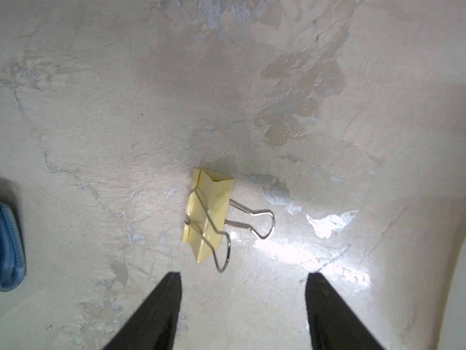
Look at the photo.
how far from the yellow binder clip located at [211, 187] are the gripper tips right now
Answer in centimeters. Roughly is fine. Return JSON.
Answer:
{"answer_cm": 6}
